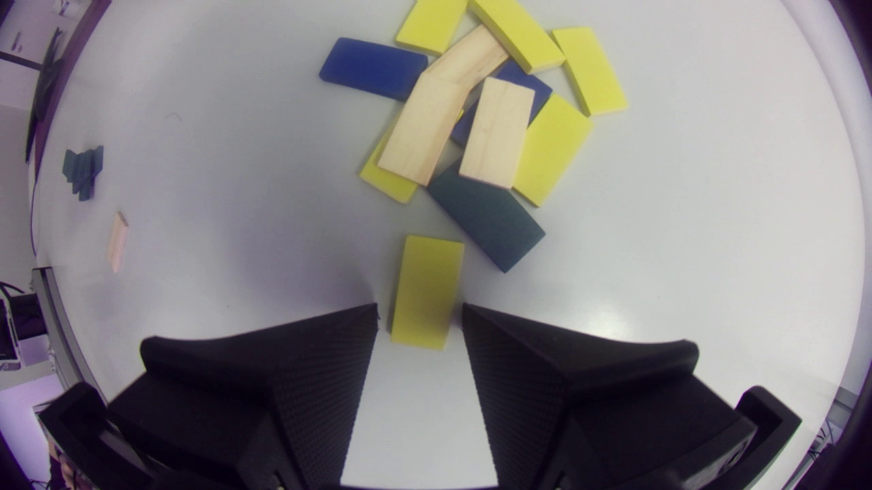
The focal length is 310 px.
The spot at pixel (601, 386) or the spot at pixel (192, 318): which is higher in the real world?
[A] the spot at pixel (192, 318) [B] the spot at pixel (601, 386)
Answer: [B]
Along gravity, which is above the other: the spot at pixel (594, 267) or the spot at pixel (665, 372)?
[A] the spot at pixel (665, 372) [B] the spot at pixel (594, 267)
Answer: [A]
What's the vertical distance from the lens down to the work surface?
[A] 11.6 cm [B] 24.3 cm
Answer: [A]
